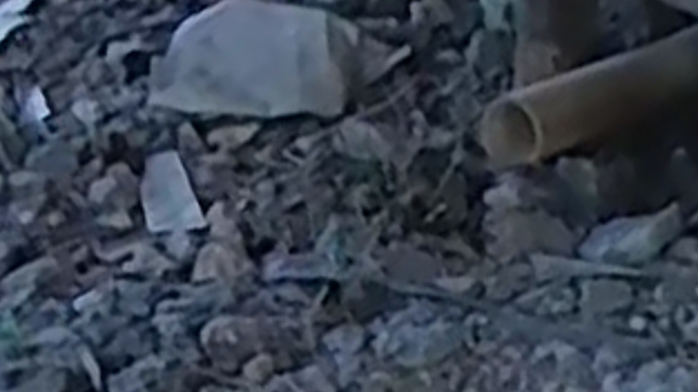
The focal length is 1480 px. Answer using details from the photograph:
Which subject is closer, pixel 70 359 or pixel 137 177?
pixel 70 359

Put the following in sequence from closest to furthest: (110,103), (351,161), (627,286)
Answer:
1. (627,286)
2. (351,161)
3. (110,103)

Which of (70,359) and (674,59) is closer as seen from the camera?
(70,359)

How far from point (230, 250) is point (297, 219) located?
11.0 centimetres

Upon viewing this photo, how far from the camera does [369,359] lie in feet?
4.348

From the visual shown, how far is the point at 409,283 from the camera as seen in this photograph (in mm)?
1450

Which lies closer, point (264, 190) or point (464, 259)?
point (464, 259)

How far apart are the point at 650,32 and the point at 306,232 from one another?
0.586 meters

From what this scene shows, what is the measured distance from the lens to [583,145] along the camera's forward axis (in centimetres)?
165.5

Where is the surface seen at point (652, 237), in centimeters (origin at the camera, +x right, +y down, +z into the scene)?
(31.3, 4.3, 152.6)

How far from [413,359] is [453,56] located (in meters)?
0.741

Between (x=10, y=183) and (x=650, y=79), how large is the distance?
746 millimetres

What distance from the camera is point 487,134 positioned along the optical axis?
167.4cm

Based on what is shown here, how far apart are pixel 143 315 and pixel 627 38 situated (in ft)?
2.722

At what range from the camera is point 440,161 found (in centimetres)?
158.4

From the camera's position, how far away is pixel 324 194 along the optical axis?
160.9 cm

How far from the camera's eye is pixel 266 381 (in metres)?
1.287

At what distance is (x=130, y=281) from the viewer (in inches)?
57.49

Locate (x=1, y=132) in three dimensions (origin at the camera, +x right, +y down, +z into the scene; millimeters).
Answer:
(-411, -75, 1752)

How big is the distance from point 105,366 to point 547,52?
2.352ft

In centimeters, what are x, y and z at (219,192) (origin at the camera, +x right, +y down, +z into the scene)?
(-14.5, -0.4, 166.1)

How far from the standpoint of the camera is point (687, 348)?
1.333m

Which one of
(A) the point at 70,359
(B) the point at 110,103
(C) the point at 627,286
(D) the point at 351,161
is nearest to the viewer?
(A) the point at 70,359
